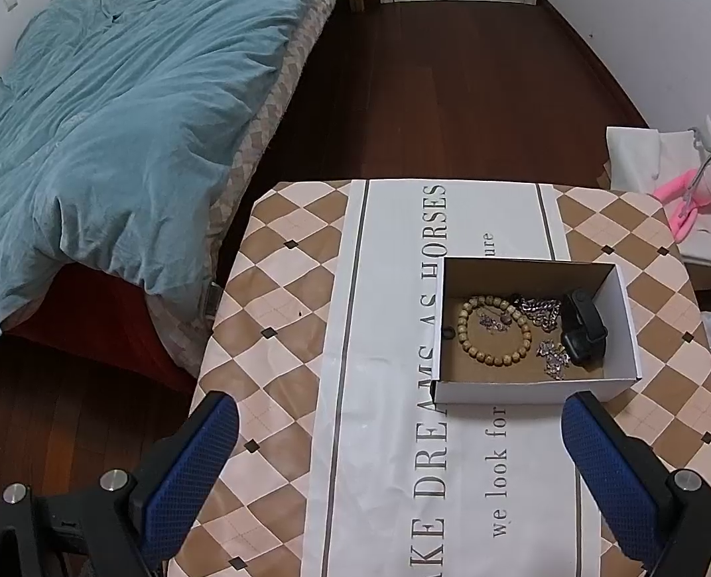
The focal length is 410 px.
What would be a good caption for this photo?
A robot gripper hovers over a bedroom table holding a small open box of jewellery.
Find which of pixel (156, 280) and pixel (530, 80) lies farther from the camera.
Pixel (530, 80)
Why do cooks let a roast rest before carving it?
Resting helps the meat hold on to its juices when it is sliced.
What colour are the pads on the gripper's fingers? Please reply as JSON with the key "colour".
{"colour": "blue"}
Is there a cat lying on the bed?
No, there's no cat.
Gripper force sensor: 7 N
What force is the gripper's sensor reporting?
The gripper's force sensor reports 7 N.
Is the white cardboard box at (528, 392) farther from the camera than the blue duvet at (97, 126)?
No
